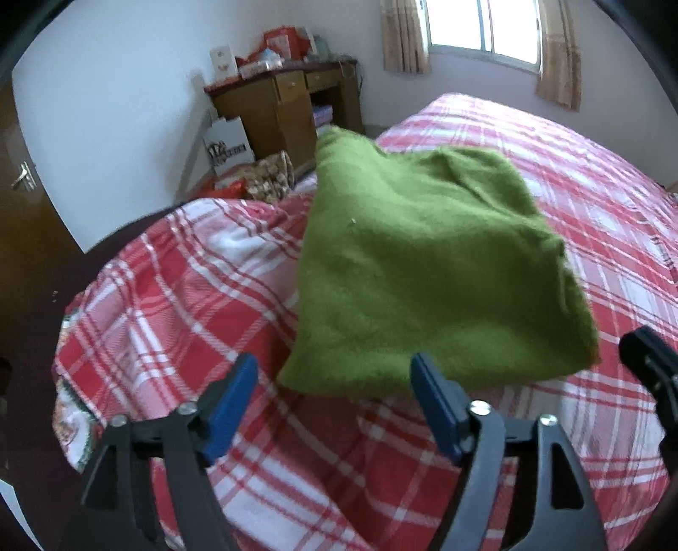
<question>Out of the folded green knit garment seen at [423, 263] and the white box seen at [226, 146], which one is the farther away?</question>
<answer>the white box</answer>
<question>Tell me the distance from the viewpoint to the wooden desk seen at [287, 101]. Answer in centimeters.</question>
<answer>120 cm</answer>
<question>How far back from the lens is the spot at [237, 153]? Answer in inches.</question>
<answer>57 in</answer>
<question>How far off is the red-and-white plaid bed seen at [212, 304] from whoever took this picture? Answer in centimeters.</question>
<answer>17 cm</answer>
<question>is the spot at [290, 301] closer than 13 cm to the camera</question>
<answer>no</answer>
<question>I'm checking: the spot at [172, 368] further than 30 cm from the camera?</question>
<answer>no</answer>
